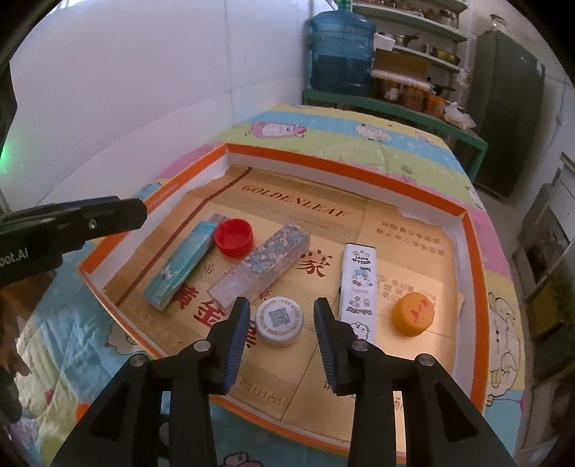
The white cap at <278, 317> vs the red cap at <232, 235>, which is nearer the lens?
Between the white cap at <278, 317> and the red cap at <232, 235>, the one closer to the camera is the white cap.
Tell me the width of the white cap at <278, 317> in the real world.
The physical width of the white cap at <278, 317> comes out to 28mm.
